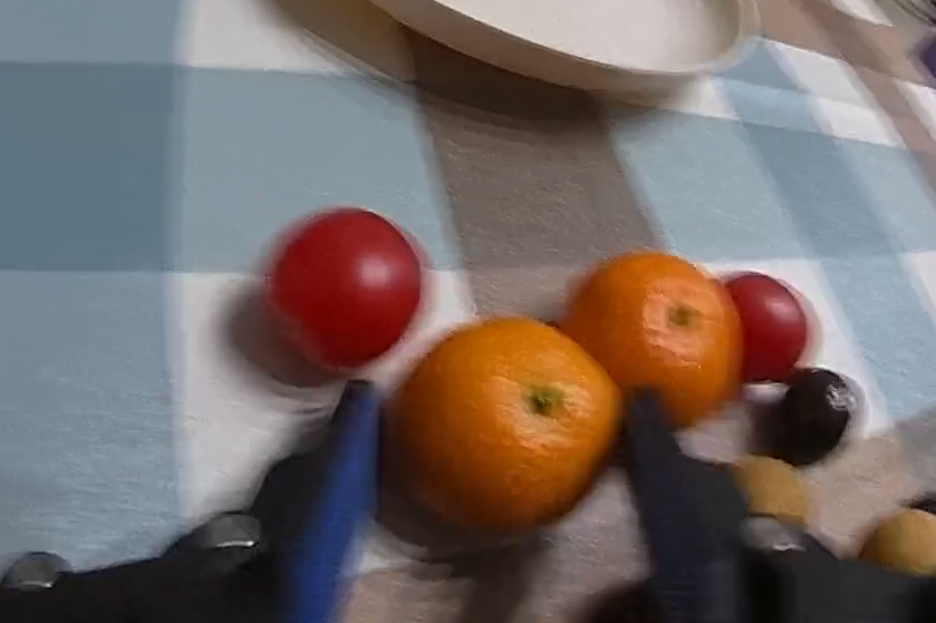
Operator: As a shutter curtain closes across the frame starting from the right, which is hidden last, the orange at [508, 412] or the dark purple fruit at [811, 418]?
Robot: the orange
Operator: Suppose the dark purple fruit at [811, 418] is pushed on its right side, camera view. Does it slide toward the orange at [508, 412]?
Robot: yes
